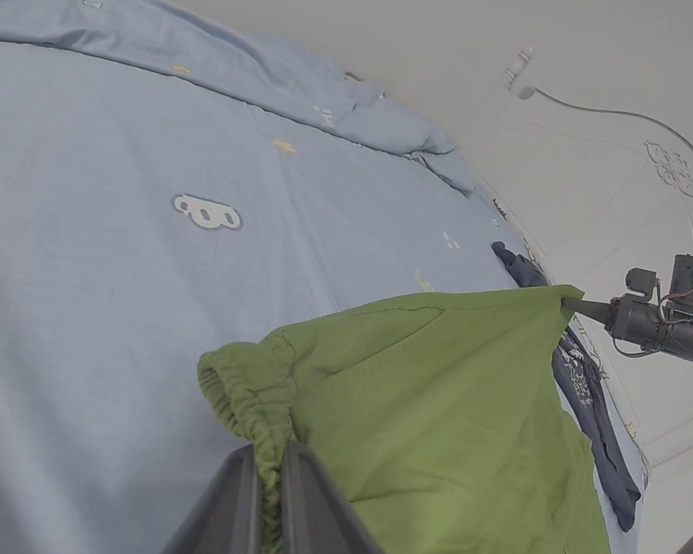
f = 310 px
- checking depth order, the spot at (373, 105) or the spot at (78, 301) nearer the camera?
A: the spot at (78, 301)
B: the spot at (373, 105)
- A
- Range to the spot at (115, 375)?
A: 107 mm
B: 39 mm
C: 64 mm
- A
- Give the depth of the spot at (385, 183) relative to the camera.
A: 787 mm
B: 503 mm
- B
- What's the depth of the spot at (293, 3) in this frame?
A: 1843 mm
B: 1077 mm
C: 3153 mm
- B
